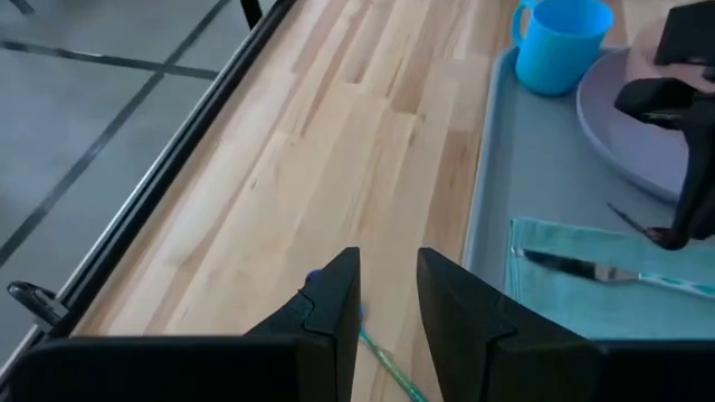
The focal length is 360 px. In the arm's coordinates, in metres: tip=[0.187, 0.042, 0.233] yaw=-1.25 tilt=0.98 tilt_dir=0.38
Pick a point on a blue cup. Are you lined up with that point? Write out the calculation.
Blue cup: pixel (562, 41)
Where the gripper would land if lowered straight down: (401, 394)
Error right in the picture ≈ 0.201 m
Error up in the picture ≈ 0.329 m
Picture right, in the arm's axes = (cos(yaw), sin(yaw)) = (cos(-1.25), sin(-1.25)) = (0.315, -0.949)
Picture up, in the arm's axes = (-sin(yaw), cos(yaw)) = (0.949, 0.315)
Move = error right × picture right + error up × picture up = 0.201 × (0.315, -0.949) + 0.329 × (0.949, 0.315) = (0.376, -0.087) m
Target = tip + move = (0.187, 0.042) + (0.376, -0.087) = (0.563, -0.045) m
Distance to move = √(0.376² + (-0.087)²) = 0.386 m
Lined up (within 0.02 m)? 0.386 ≥ 0.02, so no
